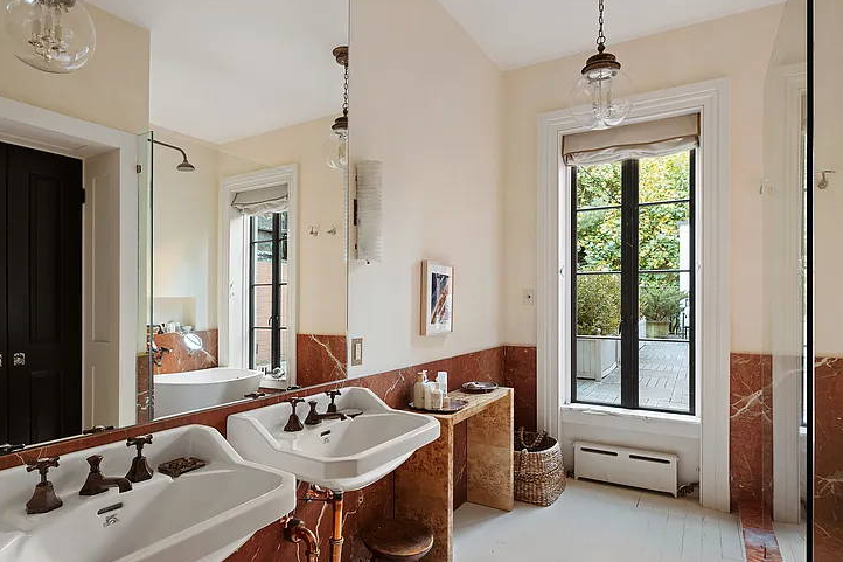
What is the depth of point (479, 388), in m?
2.928
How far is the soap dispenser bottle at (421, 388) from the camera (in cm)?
243.2
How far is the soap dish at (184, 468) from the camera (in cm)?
138.4
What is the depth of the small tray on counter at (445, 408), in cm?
250.8
